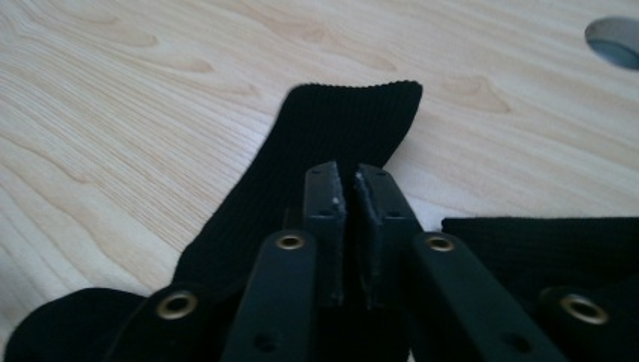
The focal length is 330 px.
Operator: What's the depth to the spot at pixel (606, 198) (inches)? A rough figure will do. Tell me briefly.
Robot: 6 in, roughly.
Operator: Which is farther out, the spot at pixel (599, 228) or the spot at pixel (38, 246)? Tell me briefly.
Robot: It would be the spot at pixel (38, 246).
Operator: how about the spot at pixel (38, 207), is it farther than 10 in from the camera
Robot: no
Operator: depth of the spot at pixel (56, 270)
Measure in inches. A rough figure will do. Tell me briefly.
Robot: Estimated at 6 in.
